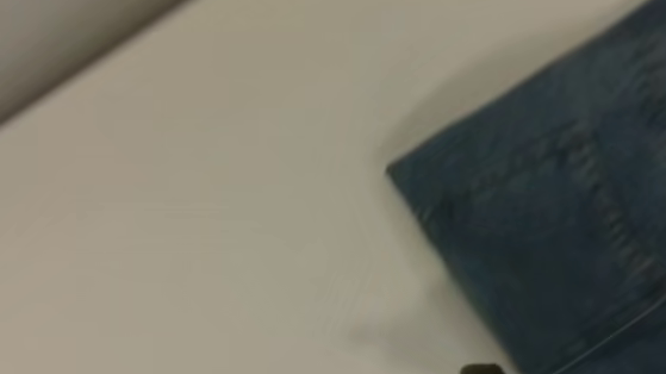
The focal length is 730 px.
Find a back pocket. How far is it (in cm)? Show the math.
Position in the image: (539, 242)
Endpoints: (497, 163), (608, 341)
Size in the image = √((608 - 497)² + (341 - 163)²) = 210 px
Real size ≈ 11.2 cm
Depth = focal length · real size / size in the image = 730 · 11.2 / 210 = 38.9 cm
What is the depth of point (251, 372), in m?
0.41
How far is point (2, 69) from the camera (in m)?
0.46
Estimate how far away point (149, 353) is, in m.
0.42
